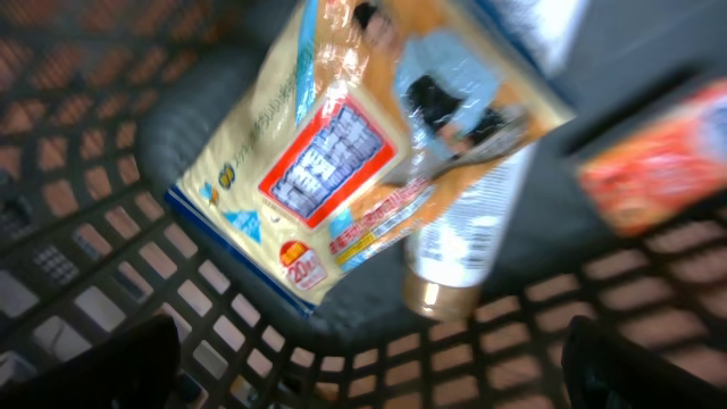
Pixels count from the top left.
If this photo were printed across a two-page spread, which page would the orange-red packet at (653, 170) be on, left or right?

right

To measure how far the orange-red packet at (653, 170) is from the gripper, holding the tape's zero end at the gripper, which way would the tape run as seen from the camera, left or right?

right

